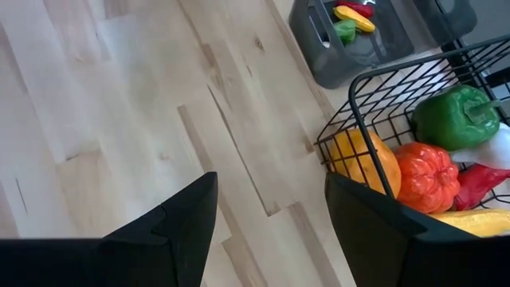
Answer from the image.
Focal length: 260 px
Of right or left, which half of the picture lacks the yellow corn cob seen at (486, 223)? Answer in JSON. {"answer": "left"}
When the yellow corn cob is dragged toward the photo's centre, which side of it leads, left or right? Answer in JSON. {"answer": "left"}
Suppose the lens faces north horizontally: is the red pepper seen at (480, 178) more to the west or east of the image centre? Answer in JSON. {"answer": "east"}
